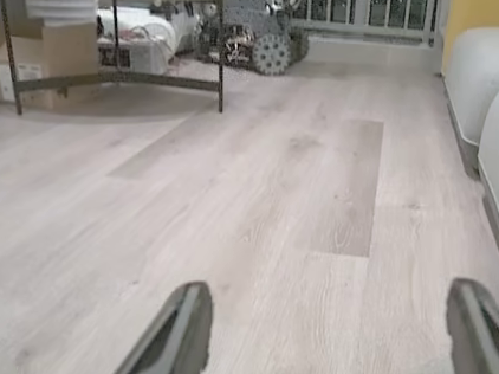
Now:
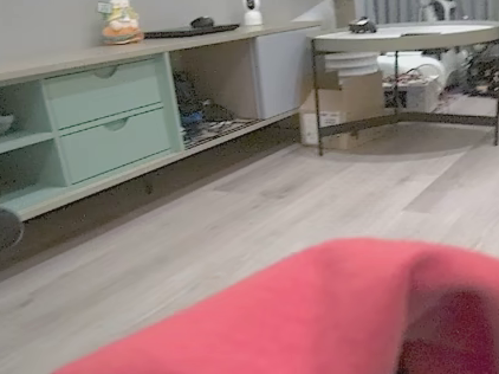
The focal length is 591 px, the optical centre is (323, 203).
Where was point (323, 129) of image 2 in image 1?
[20, 84]
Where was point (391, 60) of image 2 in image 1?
[111, 15]
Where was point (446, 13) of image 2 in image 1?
out of view
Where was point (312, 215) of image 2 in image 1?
out of view
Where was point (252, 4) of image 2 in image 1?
out of view
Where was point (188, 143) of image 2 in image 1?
out of view
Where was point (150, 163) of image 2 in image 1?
out of view
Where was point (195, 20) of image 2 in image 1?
out of view
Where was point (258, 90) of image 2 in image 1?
out of view
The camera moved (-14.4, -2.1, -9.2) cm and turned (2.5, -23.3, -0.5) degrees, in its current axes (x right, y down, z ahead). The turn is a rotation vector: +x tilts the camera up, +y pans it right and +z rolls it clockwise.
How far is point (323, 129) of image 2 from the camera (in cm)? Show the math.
Same point in image 1: (20, 84)
Lens distortion: small
With the camera's turn undone = (20, 84) rotated by (-2.5, 23.3, 0.5) degrees = (285, 121)
Parallax in x = 285 - 323 = -38 px
Pixels from centre = 285 - 323 = -38 px
Depth = (focal length * move right - pixels from centre * move ahead) / parallax = (591 * (-14.4) - (-38) * (-9.2)) / (-38) = (-8510.4 - 349.6) / (-38) = -8860 / (-38) = 233.2 cm
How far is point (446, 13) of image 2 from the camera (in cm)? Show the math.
Same point in image 1: out of view, so can't triangulate
Depth by eye: about 326.8 cm
